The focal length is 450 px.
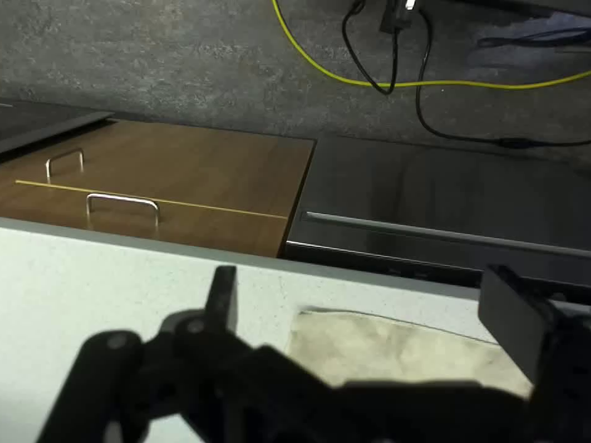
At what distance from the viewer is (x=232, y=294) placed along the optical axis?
136 mm

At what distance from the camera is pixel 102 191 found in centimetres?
71.0

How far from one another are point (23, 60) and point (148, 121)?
17.02 inches

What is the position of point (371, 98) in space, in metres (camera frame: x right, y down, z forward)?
(0.208, -0.339, 1.261)

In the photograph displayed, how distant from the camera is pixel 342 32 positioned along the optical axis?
3.930 feet

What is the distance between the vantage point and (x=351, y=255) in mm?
538

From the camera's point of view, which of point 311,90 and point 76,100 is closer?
point 311,90

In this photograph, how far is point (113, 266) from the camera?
52.2 centimetres

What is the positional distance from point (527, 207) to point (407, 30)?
0.634 m

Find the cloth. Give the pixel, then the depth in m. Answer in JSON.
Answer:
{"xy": [385, 350], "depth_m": 0.517}

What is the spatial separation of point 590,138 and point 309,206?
37.72 inches

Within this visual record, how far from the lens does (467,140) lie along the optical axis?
4.156 feet

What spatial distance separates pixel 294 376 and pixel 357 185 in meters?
0.736

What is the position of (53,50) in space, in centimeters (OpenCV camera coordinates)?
(-72.8, -51.5, 132.3)

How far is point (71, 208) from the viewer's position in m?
0.635

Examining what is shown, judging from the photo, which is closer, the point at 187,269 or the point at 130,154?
the point at 187,269

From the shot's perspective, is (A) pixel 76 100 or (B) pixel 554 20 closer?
(B) pixel 554 20

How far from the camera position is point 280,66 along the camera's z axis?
1.257 meters
